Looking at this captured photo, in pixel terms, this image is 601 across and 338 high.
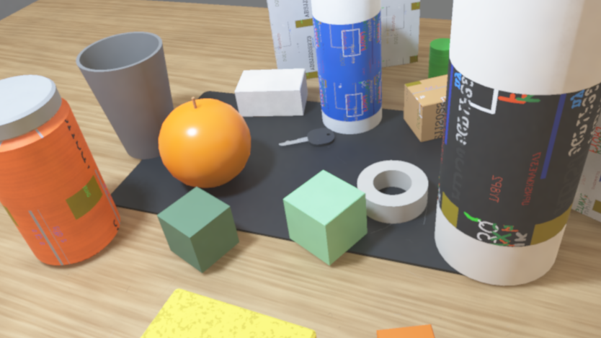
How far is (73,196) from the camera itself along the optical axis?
0.392m

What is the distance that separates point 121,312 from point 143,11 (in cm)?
60.3

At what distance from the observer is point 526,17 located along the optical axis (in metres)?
0.246

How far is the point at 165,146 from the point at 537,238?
295 mm

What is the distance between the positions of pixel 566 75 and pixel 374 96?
0.255 meters

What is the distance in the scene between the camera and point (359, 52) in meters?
0.467

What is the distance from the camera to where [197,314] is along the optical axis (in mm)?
343

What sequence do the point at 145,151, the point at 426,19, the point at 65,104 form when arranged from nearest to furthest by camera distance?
the point at 65,104 → the point at 145,151 → the point at 426,19

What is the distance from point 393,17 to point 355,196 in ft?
0.930

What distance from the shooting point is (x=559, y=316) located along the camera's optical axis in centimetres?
34.4

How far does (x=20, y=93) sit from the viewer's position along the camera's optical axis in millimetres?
368

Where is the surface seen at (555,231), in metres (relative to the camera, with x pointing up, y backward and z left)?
(-0.041, -0.338, -0.166)

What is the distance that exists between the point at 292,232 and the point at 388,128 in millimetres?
172

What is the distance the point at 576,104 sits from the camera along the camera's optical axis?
27.2 cm

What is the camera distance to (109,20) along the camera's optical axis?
32.98 inches

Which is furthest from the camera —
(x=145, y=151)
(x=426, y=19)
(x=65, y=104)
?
(x=426, y=19)

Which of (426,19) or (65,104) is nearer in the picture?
(65,104)

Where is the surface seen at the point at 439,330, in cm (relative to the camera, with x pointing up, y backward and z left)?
(-10.7, -34.5, -9.3)

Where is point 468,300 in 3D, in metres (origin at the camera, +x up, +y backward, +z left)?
(-0.092, -0.361, -0.117)

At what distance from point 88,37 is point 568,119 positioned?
28.15 inches

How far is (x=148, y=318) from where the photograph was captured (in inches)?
14.91

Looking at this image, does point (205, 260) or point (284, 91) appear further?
point (284, 91)

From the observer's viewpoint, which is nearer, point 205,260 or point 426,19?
point 205,260
